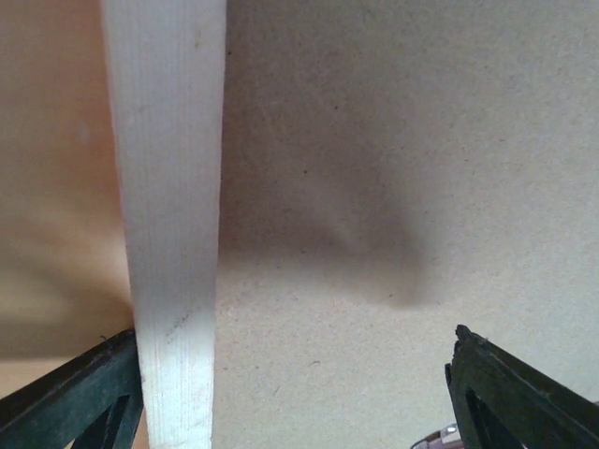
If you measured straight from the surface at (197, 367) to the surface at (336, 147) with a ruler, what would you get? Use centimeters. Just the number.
6.0
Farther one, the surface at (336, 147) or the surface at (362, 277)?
surface at (362, 277)
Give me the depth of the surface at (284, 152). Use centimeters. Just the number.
8.1
